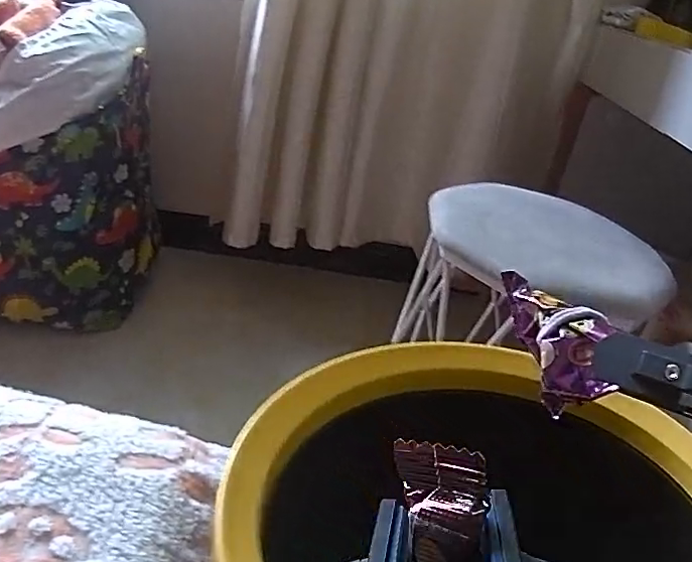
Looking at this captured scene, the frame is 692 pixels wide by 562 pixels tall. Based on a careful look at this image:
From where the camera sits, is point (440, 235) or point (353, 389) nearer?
point (353, 389)

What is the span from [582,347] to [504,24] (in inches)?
40.24

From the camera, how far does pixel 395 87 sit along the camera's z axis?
1209 millimetres

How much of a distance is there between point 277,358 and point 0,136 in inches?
26.06

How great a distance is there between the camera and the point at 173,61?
1250 mm

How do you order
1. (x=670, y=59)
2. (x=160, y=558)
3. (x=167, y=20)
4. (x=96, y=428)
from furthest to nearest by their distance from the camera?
(x=167, y=20) → (x=670, y=59) → (x=96, y=428) → (x=160, y=558)

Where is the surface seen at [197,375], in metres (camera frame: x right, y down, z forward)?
(-0.274, 0.166, 1.109)

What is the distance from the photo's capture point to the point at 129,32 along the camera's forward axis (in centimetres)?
103.5

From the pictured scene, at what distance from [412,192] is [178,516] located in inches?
44.20

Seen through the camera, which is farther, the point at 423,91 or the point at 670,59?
the point at 423,91

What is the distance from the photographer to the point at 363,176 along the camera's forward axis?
128.1cm

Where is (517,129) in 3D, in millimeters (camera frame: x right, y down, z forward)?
(340, -318, 1215)

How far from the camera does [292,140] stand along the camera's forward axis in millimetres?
1208

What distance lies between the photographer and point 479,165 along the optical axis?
122.5cm

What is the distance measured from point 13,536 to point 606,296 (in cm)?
63.6

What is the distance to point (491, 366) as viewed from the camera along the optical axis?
34.9cm

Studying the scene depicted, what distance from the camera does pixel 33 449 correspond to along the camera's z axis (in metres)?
0.263

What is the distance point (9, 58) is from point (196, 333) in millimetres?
641

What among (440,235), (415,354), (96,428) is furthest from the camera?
(440,235)

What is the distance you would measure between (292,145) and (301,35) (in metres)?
0.221

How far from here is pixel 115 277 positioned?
1.146m

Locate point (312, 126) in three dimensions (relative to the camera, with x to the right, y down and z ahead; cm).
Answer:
(-7.1, -31.1, 122.4)
